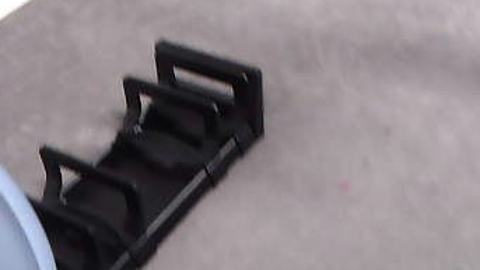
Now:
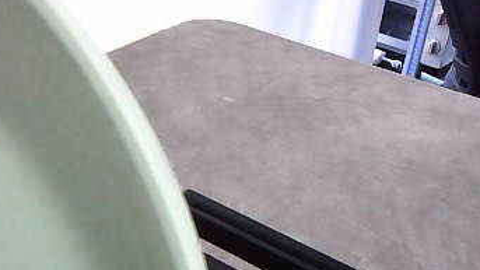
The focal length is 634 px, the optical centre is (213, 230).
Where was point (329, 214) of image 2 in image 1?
[265, 45]
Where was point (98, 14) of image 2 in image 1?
out of view
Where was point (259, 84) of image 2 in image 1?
out of view
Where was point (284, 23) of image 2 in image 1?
out of view
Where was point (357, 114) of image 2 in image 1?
out of view
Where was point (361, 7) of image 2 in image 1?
out of view
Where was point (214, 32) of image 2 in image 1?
out of view
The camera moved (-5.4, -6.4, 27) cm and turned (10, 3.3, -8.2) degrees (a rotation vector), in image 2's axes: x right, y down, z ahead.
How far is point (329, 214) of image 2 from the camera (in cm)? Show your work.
Same point in image 1: (265, 45)
Lens distortion: small
With the camera's turn undone = (265, 45) rotated by (-10, -3.3, 8.2) degrees = (244, 167)
Parallax in x = 244 - 329 = -85 px
Pixels from centre = 244 - 213 = 31 px
Depth = (focal length * move right - pixels from centre * move ahead) / parallax = (634 * (-5.4) - 31 * 27) / (-85) = (-3423.6 - 837) / (-85) = -4260.6 / (-85) = 50.1 cm
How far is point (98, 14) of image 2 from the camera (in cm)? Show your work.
Same point in image 1: out of view, so can't triangulate
Depth by eye ≈ 69.9 cm
